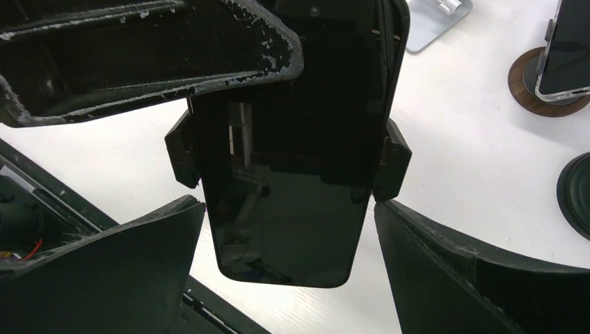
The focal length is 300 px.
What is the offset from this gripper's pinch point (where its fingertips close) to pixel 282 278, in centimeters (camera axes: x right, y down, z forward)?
(-0.3, 4.1, 0.7)

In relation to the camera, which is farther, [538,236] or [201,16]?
[538,236]

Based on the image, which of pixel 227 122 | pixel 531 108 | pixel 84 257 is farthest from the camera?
pixel 531 108

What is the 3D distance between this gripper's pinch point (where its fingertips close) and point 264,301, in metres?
0.27

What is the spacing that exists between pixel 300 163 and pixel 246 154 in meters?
0.02

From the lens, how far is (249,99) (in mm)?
102

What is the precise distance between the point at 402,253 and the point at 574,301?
0.07 m

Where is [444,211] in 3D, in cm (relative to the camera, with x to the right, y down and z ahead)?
(18.3, 5.5, 36.0)

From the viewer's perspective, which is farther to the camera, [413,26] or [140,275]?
[413,26]

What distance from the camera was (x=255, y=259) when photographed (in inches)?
5.88

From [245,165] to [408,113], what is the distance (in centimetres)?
33.0

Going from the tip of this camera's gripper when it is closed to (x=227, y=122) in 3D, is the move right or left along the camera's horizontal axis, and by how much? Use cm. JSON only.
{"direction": "left", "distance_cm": 2.1}

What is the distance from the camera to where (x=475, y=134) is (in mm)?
374

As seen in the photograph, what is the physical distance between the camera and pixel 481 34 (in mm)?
401

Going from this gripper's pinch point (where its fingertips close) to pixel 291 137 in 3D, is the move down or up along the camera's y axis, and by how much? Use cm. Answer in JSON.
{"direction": "up", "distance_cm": 2.8}

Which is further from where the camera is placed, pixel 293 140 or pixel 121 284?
pixel 293 140

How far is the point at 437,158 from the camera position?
374mm

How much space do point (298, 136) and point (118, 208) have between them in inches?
15.88

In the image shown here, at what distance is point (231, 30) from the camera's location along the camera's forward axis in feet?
0.28

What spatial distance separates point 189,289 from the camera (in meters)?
0.38

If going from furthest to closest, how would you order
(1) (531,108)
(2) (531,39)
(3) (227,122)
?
(2) (531,39) → (1) (531,108) → (3) (227,122)

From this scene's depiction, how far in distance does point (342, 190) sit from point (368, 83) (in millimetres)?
44

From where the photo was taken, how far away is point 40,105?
8.3cm

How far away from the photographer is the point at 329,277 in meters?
0.15

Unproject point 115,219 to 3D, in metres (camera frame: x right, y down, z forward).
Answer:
(-0.249, 0.076, 0.417)

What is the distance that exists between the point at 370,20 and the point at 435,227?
0.07 m

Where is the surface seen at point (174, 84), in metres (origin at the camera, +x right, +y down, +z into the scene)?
(-0.036, -0.024, 0.090)
